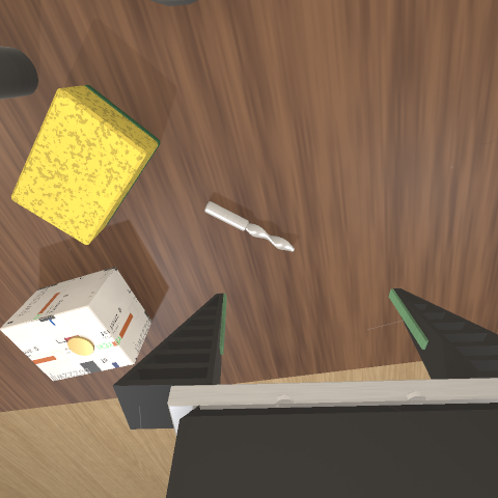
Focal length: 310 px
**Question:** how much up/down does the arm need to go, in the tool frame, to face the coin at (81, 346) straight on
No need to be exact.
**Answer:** Shift 5 inches down to line up.

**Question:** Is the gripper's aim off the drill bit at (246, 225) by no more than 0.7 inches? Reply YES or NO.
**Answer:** NO

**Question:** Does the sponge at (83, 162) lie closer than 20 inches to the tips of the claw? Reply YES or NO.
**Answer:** YES

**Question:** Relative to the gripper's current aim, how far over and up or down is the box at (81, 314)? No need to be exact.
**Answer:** Jog 6 inches to the left and 3 inches down.

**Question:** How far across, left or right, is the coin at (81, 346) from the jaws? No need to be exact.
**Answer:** 7 inches to the left, approximately.

